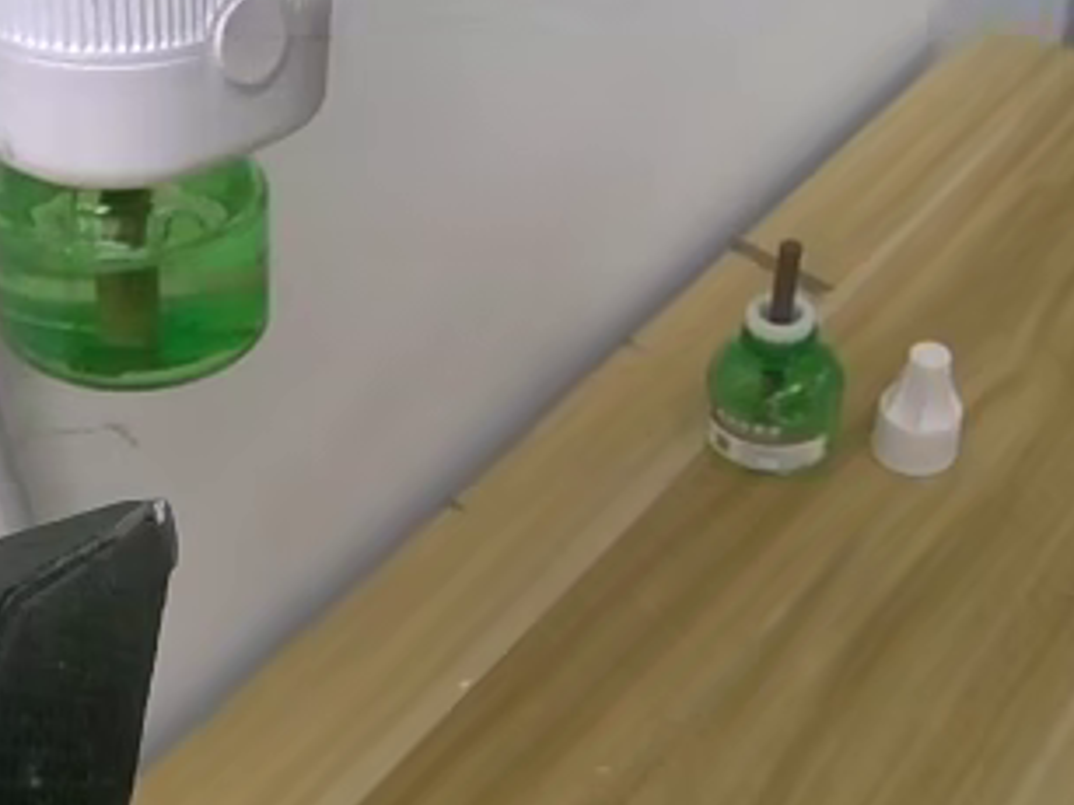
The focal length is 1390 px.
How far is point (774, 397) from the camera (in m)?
0.426
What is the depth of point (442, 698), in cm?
38.5
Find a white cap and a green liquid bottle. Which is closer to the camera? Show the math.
White cap: pixel (918, 411), depth ≈ 42.5 cm
Green liquid bottle: pixel (124, 274), depth ≈ 20.0 cm
Compare the depths: 20.0 < 42.5
Closer to the camera: green liquid bottle
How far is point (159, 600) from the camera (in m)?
0.097
